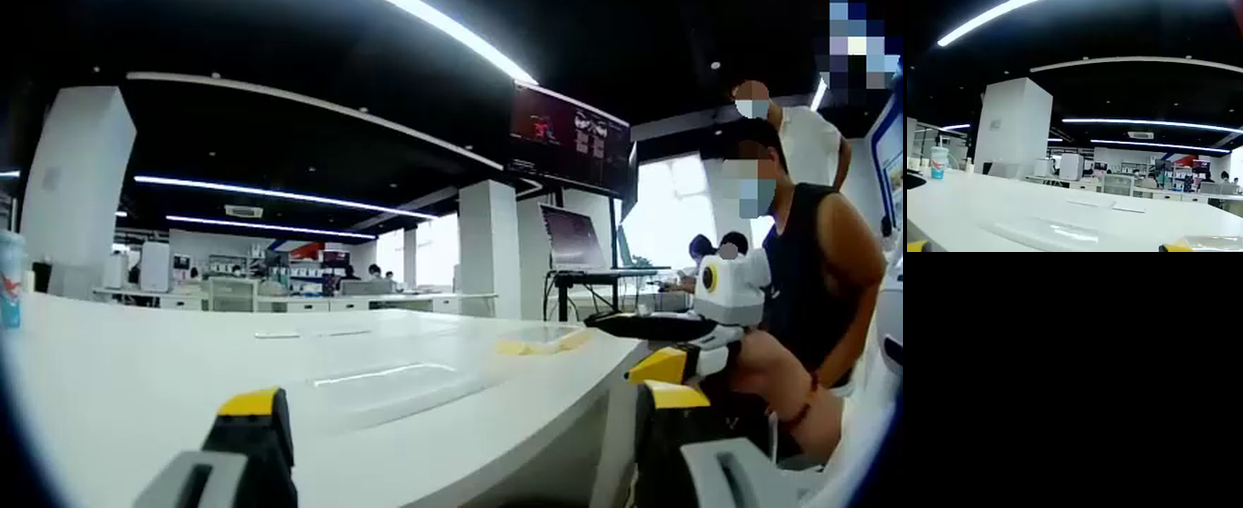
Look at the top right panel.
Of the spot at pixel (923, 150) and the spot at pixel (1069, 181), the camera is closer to the spot at pixel (1069, 181).
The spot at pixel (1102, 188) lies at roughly 2.53 m from the camera.
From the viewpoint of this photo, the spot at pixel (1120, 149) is 5.49 m away.
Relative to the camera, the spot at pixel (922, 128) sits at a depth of 4.53 m.
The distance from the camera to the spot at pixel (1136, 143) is 5.48 m.
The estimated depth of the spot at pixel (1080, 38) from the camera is 2.84 m.
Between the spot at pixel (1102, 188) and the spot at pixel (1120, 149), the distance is 3.12 m.
